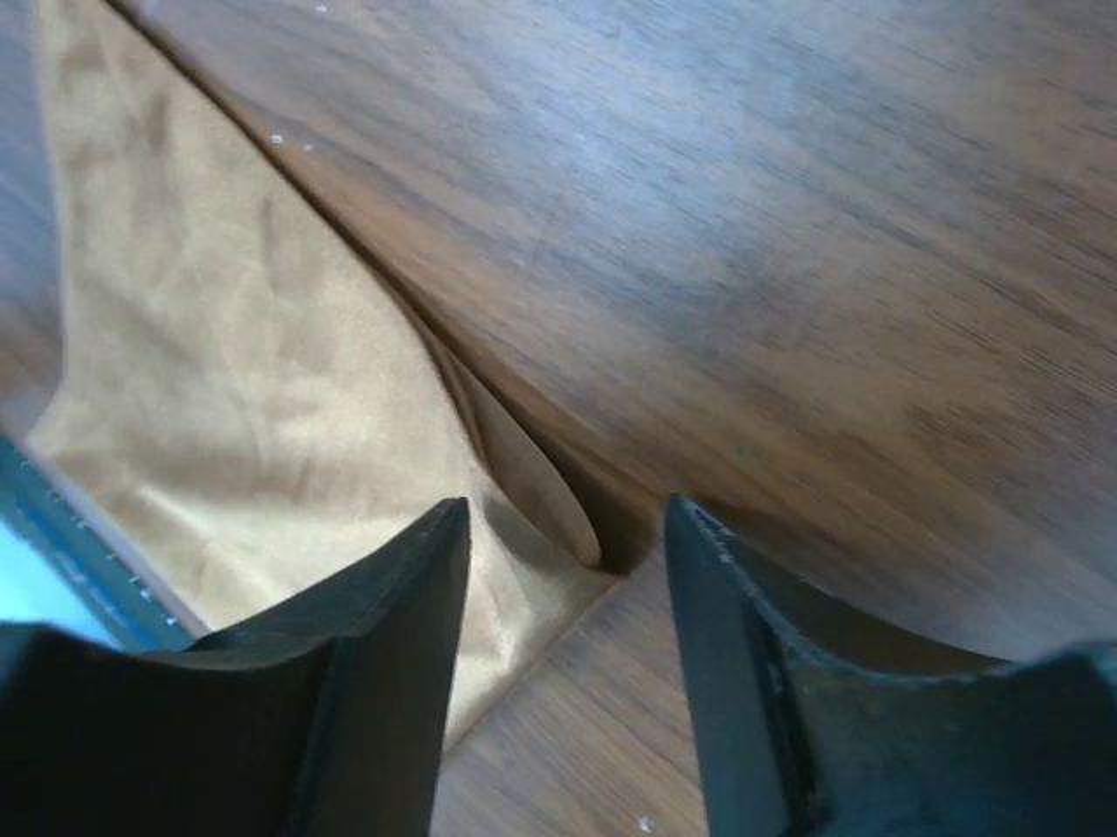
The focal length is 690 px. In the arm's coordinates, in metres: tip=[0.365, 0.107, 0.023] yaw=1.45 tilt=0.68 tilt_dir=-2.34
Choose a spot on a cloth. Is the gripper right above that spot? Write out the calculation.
Cloth: at (253, 410)
Where the gripper would land: (602, 480)
Error right in the picture ≈ -0.144 m
Error up in the picture ≈ -0.020 m (measured in the arm's xy plane; from this camera angle, the point appears above the landing spot)
Picture right, in the arm's axes = (cos(yaw), sin(yaw)) = (cos(1.45), sin(1.45)) = (0.121, 0.993)
Picture up, in the arm's axes = (-sin(yaw), cos(yaw)) = (-0.993, 0.121)
Move = error right × picture right + error up × picture up = -0.144 × (0.121, 0.993) + (-0.020) × (-0.993, 0.121) = (0.002, -0.145) m
Target = tip + move = (0.365, 0.107) + (0.002, -0.145) = (0.367, -0.038) m
Distance to move = √(0.002² + (-0.145)²) = 0.145 m
Lined up (within 0.02 m)? 0.145 ≥ 0.02, so no
